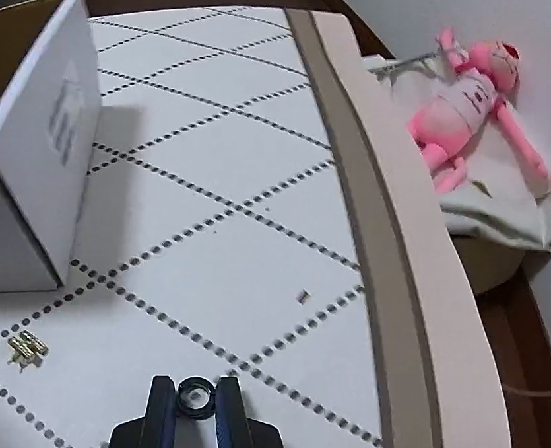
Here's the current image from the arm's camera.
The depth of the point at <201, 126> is 7.9 inches.
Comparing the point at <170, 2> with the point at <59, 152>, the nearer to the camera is the point at <59, 152>.
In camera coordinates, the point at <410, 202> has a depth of 7.4 inches.
